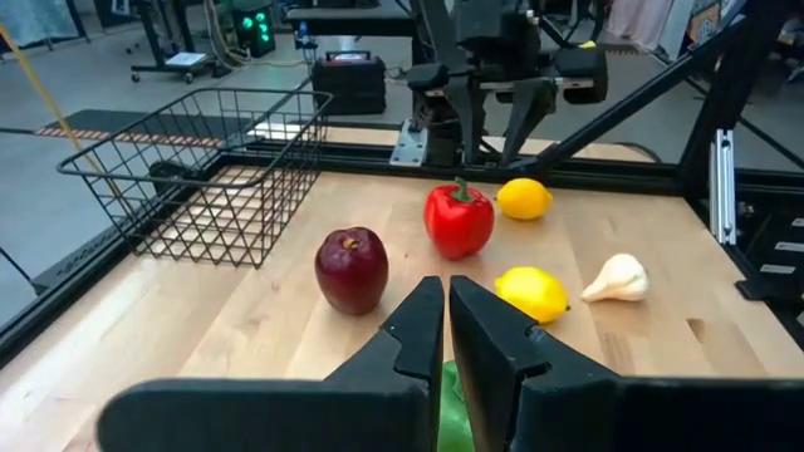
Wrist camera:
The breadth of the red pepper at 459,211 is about 3.0 inches.
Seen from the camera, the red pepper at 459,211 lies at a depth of 17.3 inches.
